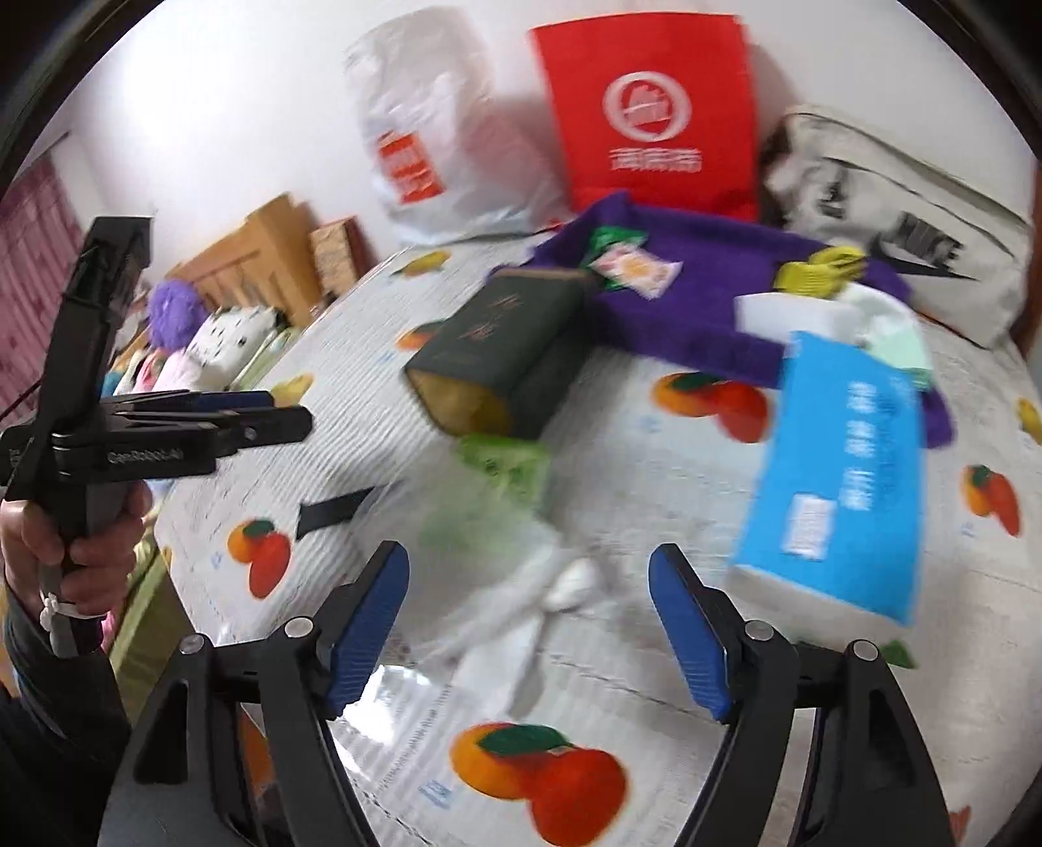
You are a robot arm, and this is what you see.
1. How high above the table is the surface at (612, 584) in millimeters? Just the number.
0
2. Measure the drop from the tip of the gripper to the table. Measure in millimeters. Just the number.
72
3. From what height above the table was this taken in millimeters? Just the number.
194
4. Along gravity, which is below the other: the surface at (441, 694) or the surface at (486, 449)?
surface at (441, 694)
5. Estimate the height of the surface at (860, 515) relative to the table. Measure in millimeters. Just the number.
59
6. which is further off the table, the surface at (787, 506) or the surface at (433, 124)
surface at (433, 124)
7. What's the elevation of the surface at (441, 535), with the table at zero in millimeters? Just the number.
22
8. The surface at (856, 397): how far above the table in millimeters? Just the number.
60
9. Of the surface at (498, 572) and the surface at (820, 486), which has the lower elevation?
surface at (498, 572)
